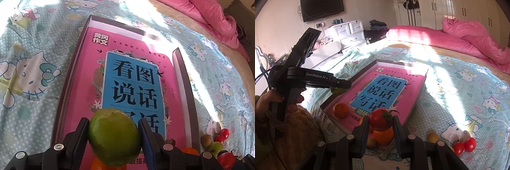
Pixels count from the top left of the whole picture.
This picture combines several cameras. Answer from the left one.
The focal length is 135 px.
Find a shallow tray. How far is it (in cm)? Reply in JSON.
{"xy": [68, 90], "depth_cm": 18.4}
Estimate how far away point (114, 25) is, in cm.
26.7
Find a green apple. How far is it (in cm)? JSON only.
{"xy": [114, 137], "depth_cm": 9.2}
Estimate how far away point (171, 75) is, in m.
0.278
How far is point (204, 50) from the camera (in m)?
0.452
